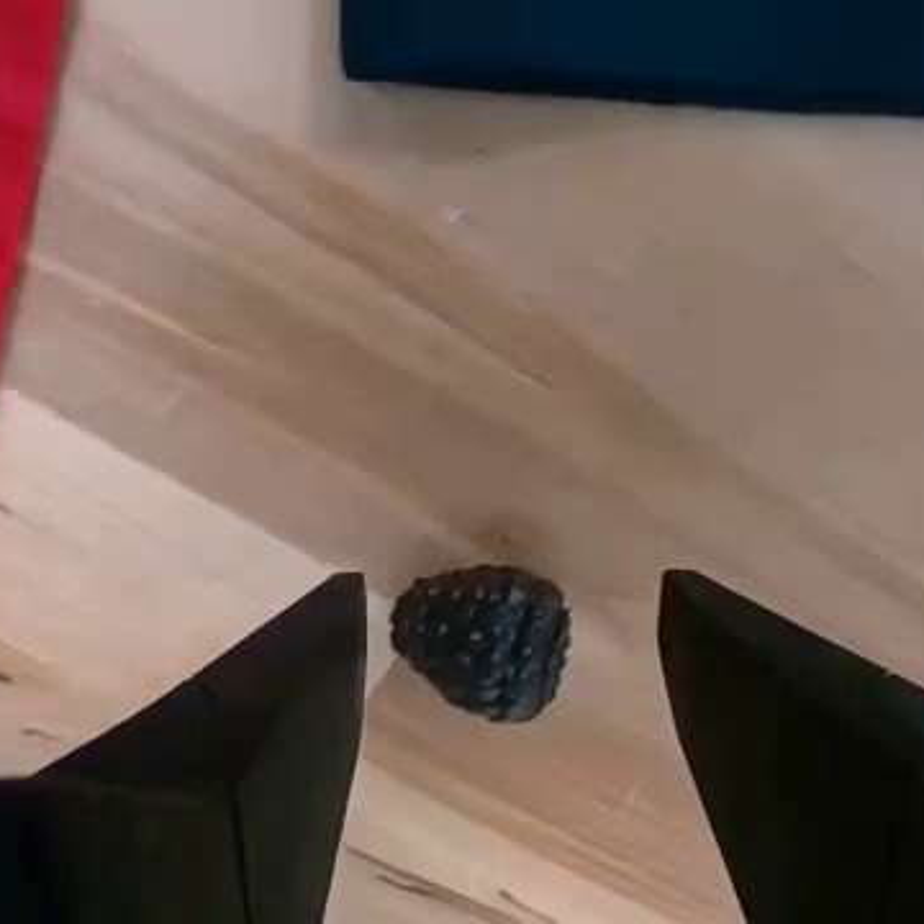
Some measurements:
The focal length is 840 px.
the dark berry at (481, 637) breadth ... 1.1in.
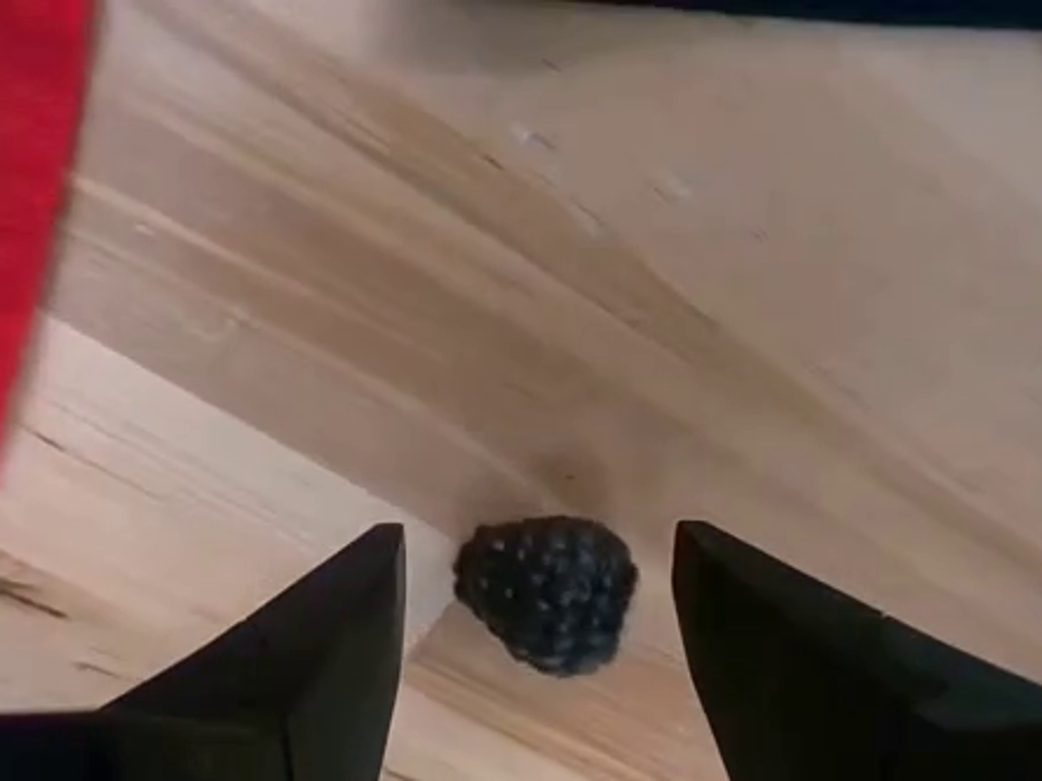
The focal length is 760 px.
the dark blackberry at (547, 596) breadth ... 1.1in.
